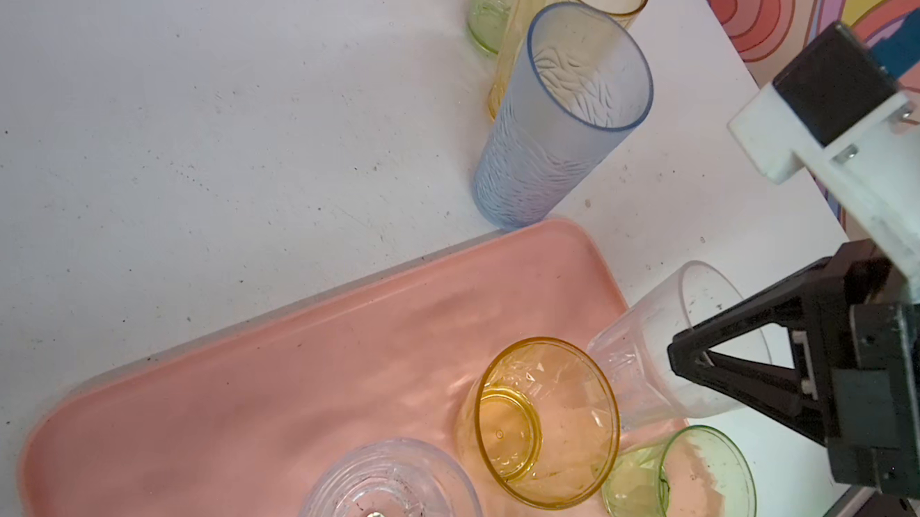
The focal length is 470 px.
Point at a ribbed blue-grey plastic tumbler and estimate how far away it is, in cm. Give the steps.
Pixel: (580, 85)
Opposite edges: (503, 101), (618, 143)
Size in the image = √((618 - 503)² + (143 - 101)²) = 122 px
Physical size ≈ 7.6 cm
Distance = focal length · physical size / size in the image = 470 · 7.6 / 122 = 29.3 cm
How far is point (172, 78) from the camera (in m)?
0.33
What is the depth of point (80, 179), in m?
0.29
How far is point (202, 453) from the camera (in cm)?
26.3
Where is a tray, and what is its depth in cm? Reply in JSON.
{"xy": [191, 450], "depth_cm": 26.2}
